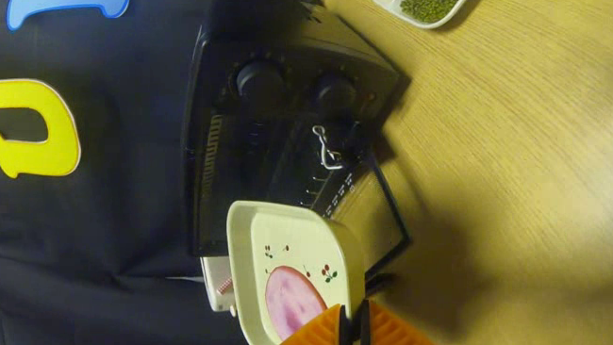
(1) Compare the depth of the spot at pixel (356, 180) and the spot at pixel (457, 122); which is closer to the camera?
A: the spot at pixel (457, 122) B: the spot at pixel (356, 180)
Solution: A
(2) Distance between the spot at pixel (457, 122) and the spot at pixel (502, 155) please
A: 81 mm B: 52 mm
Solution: B
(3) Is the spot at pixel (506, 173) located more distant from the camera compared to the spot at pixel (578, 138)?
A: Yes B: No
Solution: A
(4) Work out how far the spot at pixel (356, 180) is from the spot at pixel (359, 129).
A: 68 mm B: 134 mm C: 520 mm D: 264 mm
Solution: A
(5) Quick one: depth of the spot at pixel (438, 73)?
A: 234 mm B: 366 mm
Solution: A
